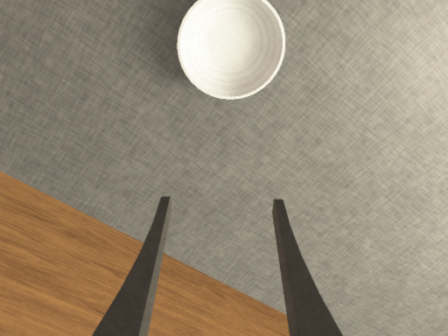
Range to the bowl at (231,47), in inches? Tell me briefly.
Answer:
Relative to the camera, the bowl at (231,47) sits at a depth of 16.5 inches.
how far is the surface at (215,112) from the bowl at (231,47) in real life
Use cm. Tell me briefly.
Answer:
Going straight from the bowl at (231,47) to the surface at (215,112) covers 8.4 centimeters.
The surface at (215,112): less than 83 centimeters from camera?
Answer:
Yes
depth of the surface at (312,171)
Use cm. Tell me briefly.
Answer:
In this image, the depth of the surface at (312,171) is roughly 51.6 centimeters.
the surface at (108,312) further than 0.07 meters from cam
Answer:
Yes
